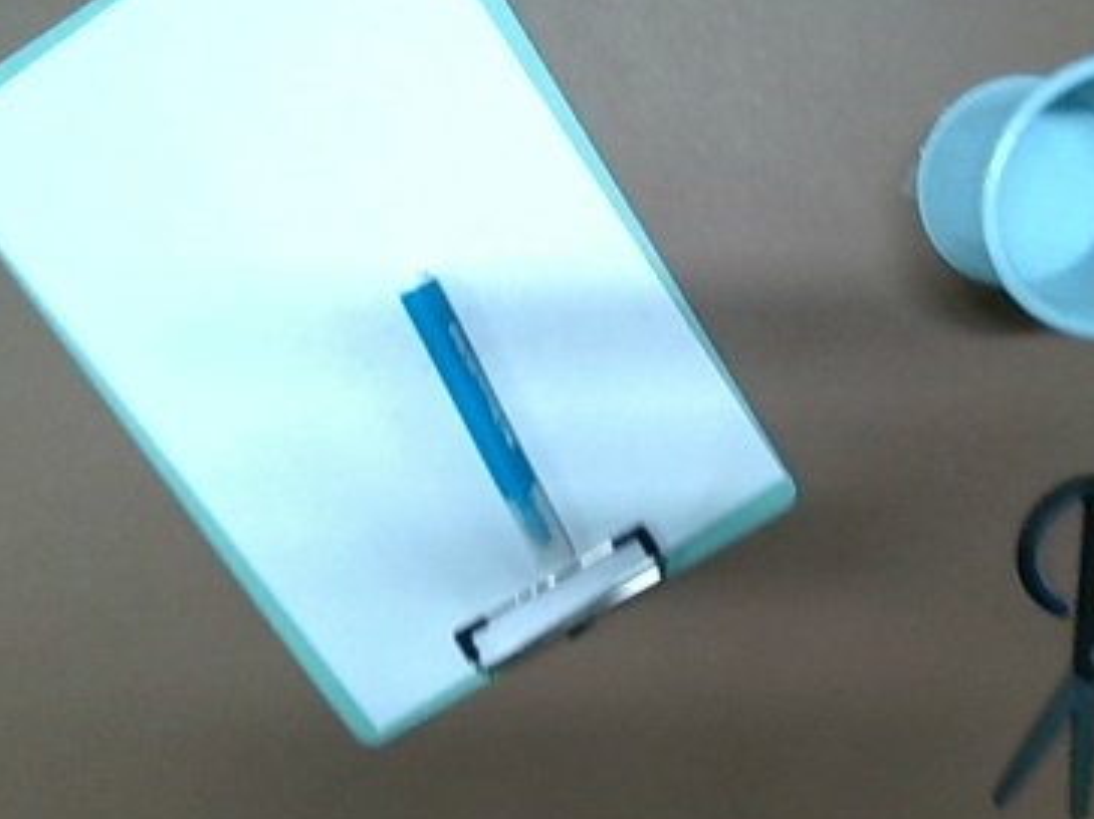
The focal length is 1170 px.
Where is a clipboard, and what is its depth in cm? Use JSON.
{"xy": [311, 115], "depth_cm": 44.9}
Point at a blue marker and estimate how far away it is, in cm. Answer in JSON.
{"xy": [432, 314], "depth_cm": 45.6}
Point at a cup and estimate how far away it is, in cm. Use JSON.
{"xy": [1086, 191], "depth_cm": 46.2}
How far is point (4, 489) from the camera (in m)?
0.482
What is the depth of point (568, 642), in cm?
50.8
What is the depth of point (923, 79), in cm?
45.5
